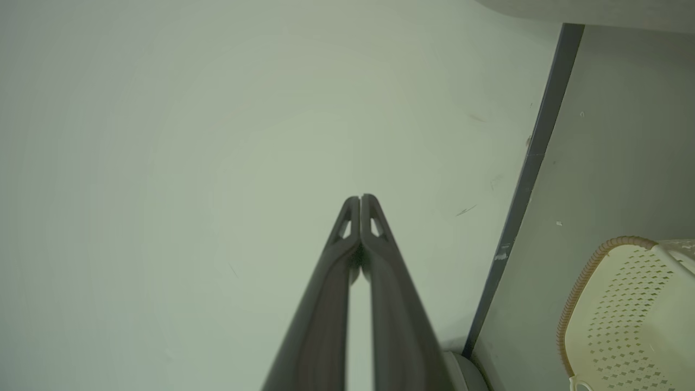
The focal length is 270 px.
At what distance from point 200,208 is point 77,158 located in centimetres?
24.5

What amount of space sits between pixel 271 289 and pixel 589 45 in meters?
0.915

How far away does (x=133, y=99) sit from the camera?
0.455 m

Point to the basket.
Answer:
(624, 315)

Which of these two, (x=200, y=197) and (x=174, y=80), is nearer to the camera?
(x=174, y=80)

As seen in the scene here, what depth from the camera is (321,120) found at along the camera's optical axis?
520 millimetres

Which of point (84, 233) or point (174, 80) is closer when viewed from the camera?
point (174, 80)

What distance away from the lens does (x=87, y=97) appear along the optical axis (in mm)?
441

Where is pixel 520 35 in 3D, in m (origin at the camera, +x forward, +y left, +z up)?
(0.464, -0.308, 0.284)

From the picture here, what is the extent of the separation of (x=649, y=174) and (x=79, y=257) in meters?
1.172

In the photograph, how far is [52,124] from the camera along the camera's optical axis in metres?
0.456

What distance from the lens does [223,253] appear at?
2.261 feet

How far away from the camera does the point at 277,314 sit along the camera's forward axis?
85.3 cm

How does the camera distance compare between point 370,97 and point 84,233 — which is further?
point 84,233

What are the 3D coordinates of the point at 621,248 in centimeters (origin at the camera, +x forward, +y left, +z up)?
(31.9, -34.0, -6.7)

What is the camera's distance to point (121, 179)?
1.766 feet

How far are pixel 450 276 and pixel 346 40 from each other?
0.748 meters

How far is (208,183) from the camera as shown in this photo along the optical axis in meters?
0.570
